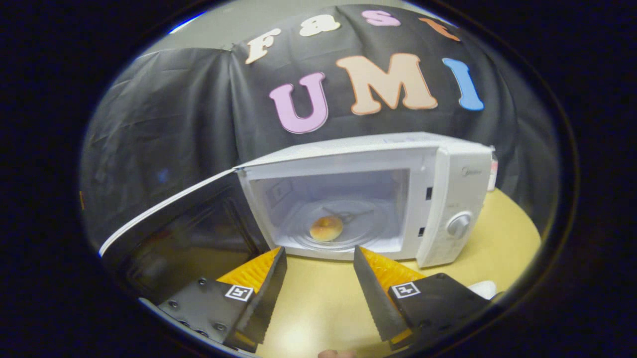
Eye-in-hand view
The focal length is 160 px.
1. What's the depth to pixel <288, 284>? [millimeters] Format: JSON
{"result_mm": 266}
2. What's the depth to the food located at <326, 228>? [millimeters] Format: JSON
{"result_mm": 336}
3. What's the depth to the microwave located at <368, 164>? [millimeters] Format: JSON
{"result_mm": 214}
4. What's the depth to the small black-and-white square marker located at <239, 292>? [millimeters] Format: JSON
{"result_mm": 59}
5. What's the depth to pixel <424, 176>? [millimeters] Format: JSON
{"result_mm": 191}
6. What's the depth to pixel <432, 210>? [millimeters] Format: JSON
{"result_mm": 197}
